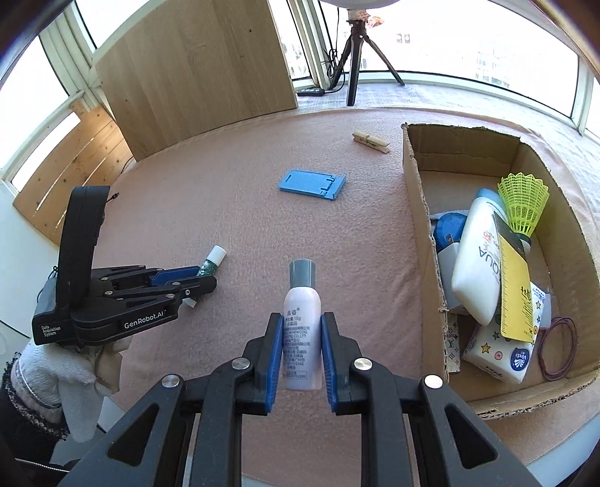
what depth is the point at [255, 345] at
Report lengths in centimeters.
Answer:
About 10 cm from the camera.
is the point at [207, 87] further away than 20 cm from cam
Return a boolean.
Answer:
true
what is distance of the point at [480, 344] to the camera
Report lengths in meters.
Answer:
About 0.11 m from the camera.
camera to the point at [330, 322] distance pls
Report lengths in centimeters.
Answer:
Roughly 11 cm.
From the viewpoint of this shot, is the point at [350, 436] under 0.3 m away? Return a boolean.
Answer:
true
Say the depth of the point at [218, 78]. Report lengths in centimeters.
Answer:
Around 37 cm.
